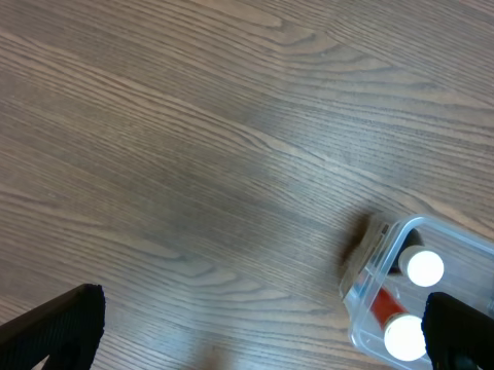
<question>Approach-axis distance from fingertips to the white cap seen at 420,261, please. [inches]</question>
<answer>6</answer>
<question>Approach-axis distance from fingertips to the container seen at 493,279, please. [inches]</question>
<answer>9</answer>
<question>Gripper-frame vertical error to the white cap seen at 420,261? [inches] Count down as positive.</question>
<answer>4</answer>
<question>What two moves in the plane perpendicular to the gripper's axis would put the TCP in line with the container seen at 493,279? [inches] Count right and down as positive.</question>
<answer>11, 8</answer>
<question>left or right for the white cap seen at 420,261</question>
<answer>right</answer>
